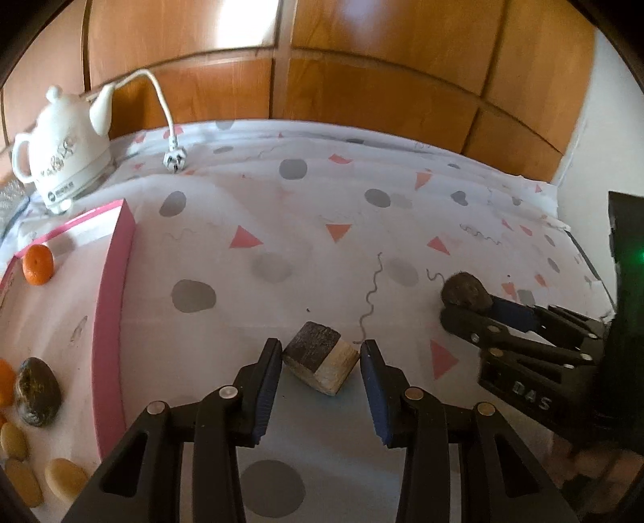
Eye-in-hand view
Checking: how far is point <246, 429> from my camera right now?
2.5 in.
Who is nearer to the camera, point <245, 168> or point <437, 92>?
Point <245, 168>.
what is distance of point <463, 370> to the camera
5.4 in.
